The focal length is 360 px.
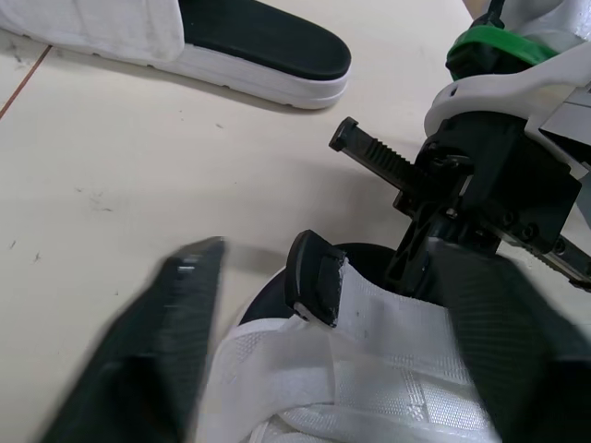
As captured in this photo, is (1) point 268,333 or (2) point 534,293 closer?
(2) point 534,293

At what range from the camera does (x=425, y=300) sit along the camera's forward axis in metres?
0.127

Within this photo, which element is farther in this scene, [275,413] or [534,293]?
[275,413]

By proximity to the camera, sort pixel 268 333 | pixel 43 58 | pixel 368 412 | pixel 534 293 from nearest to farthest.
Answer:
1. pixel 534 293
2. pixel 368 412
3. pixel 268 333
4. pixel 43 58

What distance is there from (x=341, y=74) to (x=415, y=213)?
0.451ft

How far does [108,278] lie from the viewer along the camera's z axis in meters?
0.151

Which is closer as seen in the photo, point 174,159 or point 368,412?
point 368,412

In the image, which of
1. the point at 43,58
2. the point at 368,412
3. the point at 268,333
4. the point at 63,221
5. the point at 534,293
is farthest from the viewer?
the point at 43,58

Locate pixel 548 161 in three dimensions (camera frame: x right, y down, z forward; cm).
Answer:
(8.4, -2.0, 12.0)

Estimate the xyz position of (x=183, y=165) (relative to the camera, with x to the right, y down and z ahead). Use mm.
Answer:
(-61, -30, 196)

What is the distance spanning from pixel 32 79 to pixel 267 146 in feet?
0.443

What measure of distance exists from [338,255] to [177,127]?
148 mm

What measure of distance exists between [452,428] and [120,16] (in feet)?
0.805

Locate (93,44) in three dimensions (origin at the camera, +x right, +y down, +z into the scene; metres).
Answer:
(-0.119, -0.104, 0.212)

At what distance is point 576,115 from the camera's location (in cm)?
9.8

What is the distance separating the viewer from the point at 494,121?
0.125 metres

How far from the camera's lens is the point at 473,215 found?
124 mm

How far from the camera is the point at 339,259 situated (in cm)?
10.3

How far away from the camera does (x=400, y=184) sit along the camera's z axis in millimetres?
151

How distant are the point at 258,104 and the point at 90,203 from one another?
125 mm

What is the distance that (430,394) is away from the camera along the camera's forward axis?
0.099 m

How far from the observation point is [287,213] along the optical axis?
198mm

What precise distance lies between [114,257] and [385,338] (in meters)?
0.118
